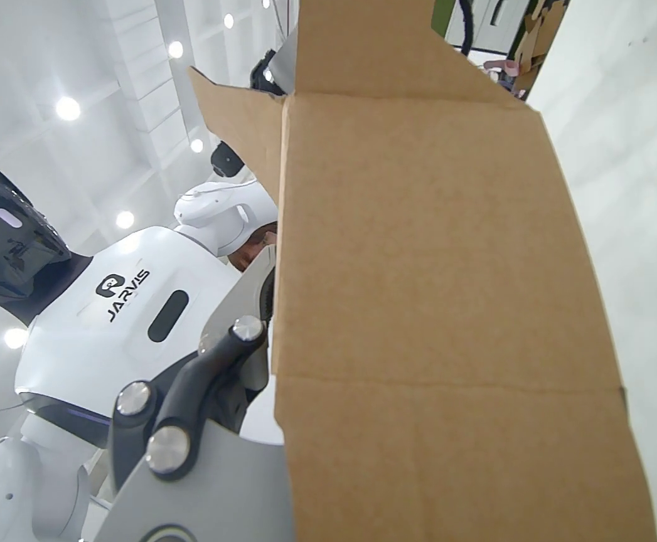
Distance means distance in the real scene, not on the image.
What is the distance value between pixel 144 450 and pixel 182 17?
570.0 cm

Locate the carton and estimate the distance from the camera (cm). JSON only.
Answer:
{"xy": [435, 270], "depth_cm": 6.4}

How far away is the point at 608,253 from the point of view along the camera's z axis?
0.987 feet

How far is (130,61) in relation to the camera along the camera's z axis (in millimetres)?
3484

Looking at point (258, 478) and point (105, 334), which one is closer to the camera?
point (258, 478)

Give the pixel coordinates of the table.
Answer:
[641, 112]

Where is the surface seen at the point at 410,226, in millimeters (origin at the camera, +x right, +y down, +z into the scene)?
(18, -10, 66)

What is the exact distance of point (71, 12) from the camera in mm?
2780

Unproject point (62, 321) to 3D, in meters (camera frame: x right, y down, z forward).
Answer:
(-0.309, 0.061, 0.314)

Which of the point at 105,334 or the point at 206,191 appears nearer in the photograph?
the point at 105,334

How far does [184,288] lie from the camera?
1.226 feet

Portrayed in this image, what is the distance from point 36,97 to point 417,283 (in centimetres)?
488.4

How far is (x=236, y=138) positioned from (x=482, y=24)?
1.72m

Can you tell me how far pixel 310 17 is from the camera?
68mm

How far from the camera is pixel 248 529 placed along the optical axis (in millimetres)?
50

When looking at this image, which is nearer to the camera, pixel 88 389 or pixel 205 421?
pixel 205 421

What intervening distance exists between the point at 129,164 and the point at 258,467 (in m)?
5.37

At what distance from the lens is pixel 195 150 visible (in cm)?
502.0

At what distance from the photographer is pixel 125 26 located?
3240 mm
